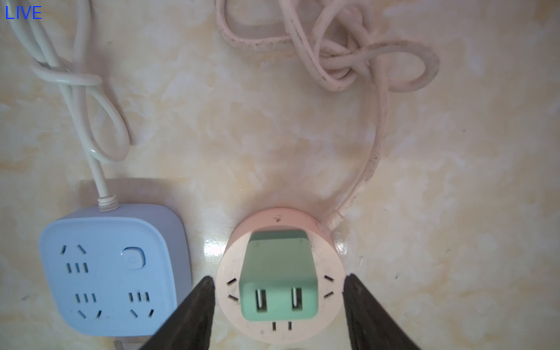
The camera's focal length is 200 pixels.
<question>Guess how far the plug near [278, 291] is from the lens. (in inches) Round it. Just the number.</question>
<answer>4</answer>
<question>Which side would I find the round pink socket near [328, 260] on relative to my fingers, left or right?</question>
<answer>right</answer>
